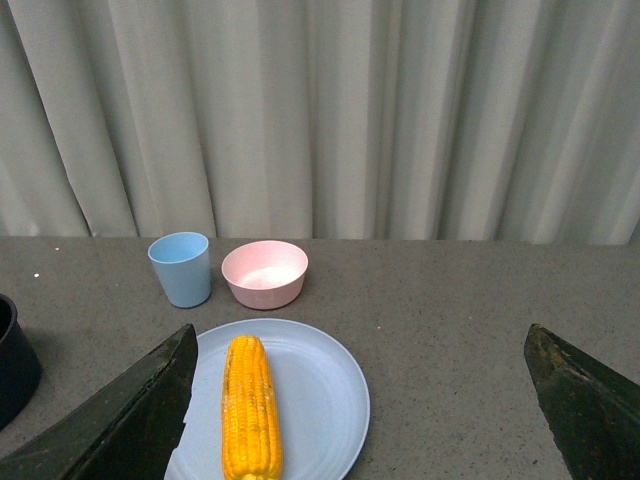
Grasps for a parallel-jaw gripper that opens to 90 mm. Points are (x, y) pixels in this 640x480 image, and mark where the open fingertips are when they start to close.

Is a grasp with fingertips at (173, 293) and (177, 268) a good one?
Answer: Yes

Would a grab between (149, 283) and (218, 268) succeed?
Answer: Yes

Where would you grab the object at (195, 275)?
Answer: [[150, 284], [217, 270]]

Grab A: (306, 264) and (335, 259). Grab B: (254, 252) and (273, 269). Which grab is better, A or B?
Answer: B

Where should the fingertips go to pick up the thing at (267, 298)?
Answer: [[283, 280], [320, 269]]

